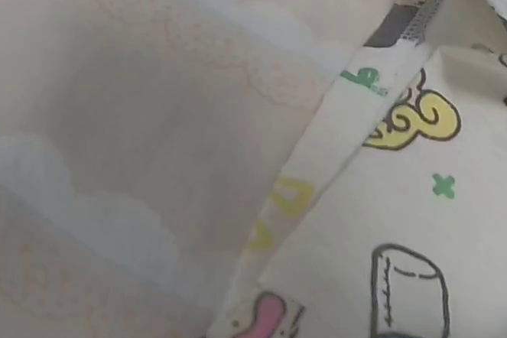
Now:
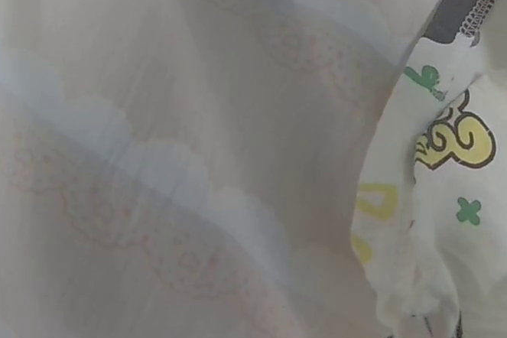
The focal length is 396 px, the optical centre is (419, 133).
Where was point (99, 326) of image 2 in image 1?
moved
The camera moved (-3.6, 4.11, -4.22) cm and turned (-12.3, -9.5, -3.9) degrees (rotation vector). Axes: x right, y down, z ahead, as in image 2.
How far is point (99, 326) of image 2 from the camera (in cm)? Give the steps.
In image 1: it moved, so can't triangulate
Depth by eye ≈ 8.9 cm
